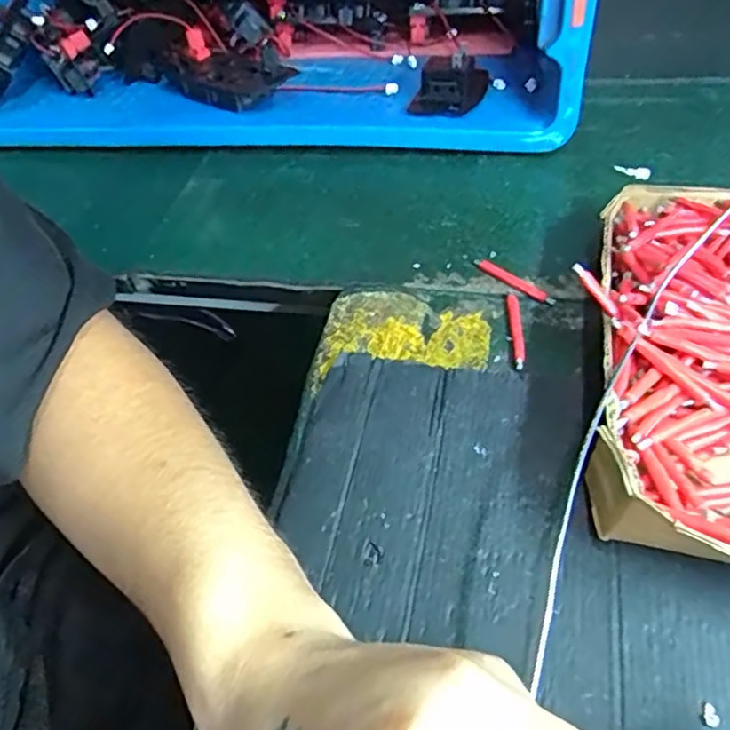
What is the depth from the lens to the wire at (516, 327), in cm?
36.1
